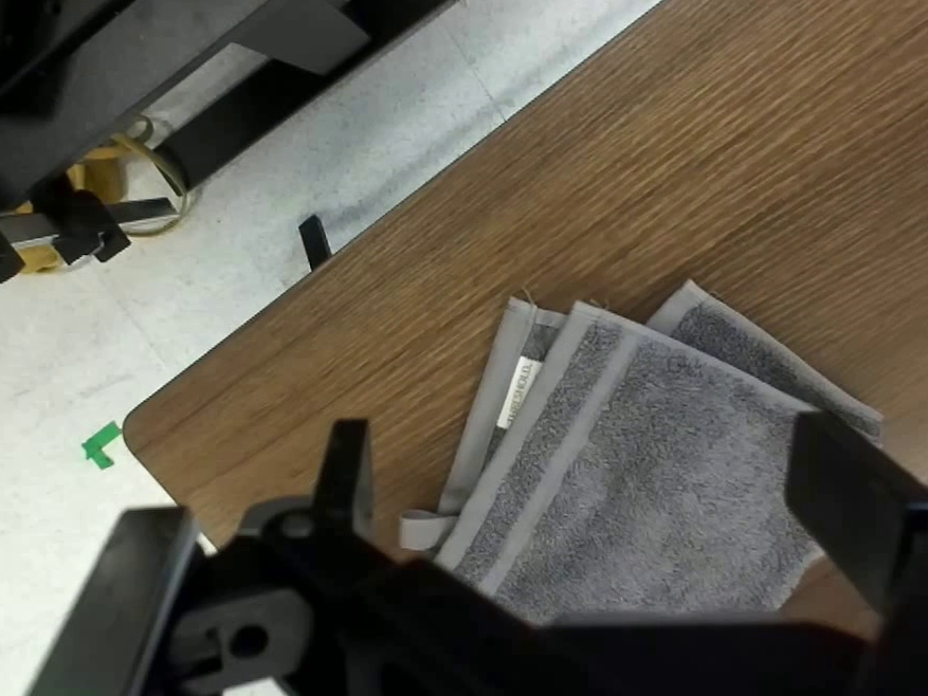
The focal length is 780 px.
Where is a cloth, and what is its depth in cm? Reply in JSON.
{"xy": [629, 518], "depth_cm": 41.6}
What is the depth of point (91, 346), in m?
1.137
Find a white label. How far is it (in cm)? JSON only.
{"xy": [525, 370], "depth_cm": 40.2}
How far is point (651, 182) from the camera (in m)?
0.375
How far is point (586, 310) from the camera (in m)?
0.381
